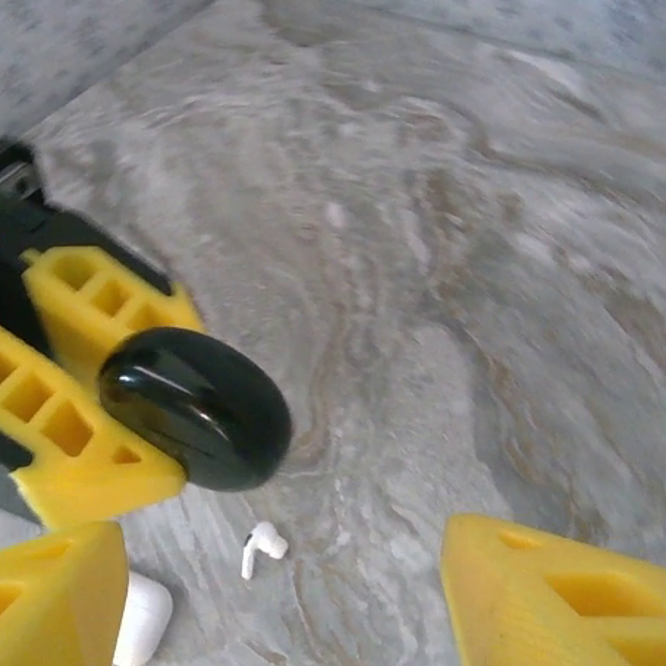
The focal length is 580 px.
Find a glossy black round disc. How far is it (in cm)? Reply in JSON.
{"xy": [200, 405], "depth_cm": 12.5}
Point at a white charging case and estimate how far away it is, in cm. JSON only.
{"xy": [141, 622], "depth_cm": 31.1}
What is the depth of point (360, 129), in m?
0.53
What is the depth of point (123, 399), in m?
0.13
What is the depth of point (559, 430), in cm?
32.6
